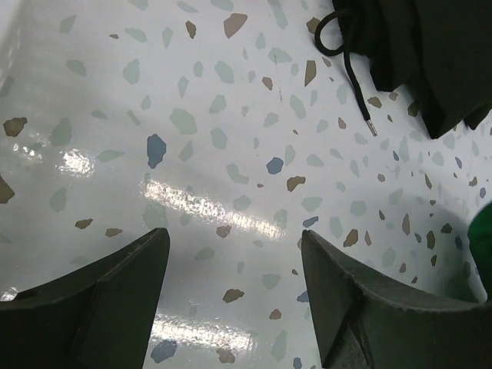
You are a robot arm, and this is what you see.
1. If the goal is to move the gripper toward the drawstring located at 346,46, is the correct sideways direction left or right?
Right
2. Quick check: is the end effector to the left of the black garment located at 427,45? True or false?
True
